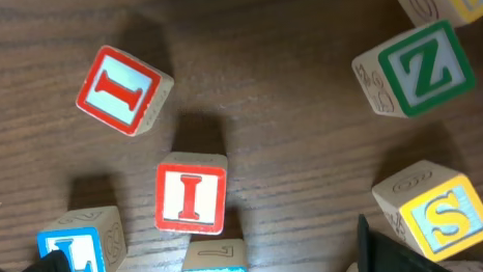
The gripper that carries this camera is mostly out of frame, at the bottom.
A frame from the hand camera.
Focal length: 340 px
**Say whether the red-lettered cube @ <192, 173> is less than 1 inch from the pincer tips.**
nope

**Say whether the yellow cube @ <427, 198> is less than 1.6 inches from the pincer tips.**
nope

